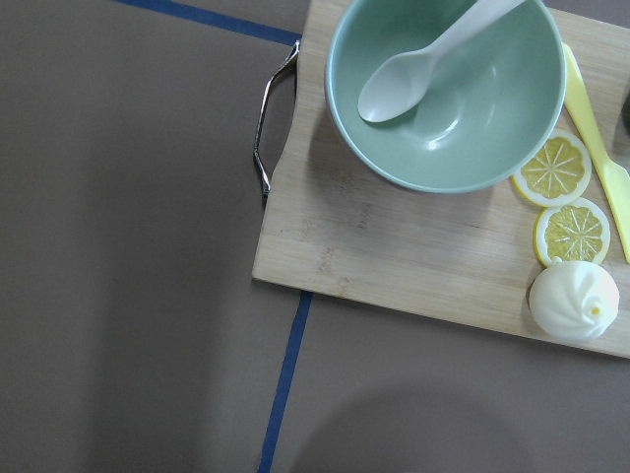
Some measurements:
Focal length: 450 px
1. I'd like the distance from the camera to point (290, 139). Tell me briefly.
32.9 centimetres, roughly.
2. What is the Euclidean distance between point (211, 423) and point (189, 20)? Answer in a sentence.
My estimate is 30.0 centimetres.
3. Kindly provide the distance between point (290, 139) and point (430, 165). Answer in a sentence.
It comes to 10.1 centimetres.
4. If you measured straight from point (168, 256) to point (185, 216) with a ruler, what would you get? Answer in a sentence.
I get 3.3 centimetres.
